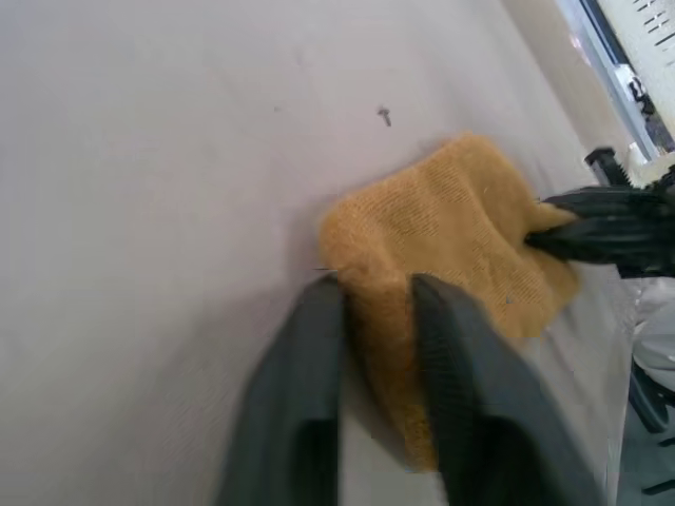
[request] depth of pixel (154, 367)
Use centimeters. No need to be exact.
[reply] Maybe 7 centimeters.
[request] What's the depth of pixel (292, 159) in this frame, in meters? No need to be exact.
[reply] 0.11 meters.
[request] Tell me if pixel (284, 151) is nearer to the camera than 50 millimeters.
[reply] No
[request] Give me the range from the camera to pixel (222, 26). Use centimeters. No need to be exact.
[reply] 11 centimeters.
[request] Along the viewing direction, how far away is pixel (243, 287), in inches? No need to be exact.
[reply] 3 inches.
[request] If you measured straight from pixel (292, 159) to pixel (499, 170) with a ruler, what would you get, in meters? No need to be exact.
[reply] Around 0.09 meters.
